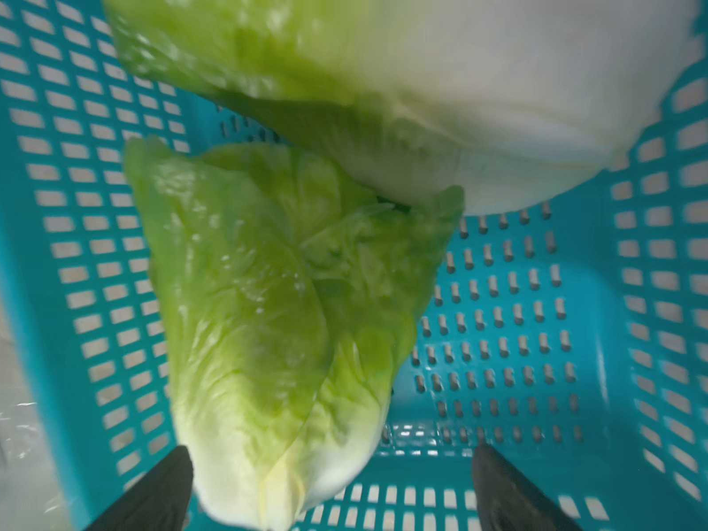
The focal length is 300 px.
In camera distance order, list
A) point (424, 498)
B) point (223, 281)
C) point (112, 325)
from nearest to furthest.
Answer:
1. point (223, 281)
2. point (112, 325)
3. point (424, 498)

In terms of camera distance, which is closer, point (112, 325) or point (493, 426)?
point (112, 325)

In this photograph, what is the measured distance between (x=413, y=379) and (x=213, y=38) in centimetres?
16.9

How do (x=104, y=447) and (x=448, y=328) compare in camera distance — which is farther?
(x=448, y=328)

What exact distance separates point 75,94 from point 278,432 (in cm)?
16.2

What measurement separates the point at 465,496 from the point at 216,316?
155 millimetres

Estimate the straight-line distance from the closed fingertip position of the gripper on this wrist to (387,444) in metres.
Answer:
0.106

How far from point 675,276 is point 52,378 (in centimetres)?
23.6

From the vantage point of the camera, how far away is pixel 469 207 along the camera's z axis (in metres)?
0.137

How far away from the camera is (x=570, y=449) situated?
0.155 metres

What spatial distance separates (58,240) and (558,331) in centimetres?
22.7

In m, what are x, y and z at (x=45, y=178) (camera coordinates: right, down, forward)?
(-0.125, -0.033, 0.113)

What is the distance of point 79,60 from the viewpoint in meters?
0.130

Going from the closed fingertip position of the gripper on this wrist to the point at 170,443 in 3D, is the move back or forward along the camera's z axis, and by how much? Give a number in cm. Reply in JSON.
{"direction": "forward", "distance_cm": 4.8}

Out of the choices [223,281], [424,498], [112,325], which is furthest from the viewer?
[424,498]

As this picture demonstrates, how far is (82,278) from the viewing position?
0.390 feet

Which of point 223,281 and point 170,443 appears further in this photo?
point 170,443

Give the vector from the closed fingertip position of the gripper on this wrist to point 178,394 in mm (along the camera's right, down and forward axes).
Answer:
(-60, -10, 12)

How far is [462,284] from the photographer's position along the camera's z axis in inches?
6.31

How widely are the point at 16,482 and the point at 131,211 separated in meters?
0.455

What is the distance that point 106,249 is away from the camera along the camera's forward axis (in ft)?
0.422

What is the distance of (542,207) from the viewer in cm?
14.7

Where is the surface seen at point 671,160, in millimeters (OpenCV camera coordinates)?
(109, -34, 113)

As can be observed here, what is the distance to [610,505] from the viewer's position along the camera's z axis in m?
0.138

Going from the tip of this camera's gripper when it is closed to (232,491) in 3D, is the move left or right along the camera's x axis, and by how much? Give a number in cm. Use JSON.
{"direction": "left", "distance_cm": 4.0}

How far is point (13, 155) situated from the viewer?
10.6 centimetres

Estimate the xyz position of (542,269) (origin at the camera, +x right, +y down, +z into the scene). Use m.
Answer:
(0.090, 0.002, 0.150)
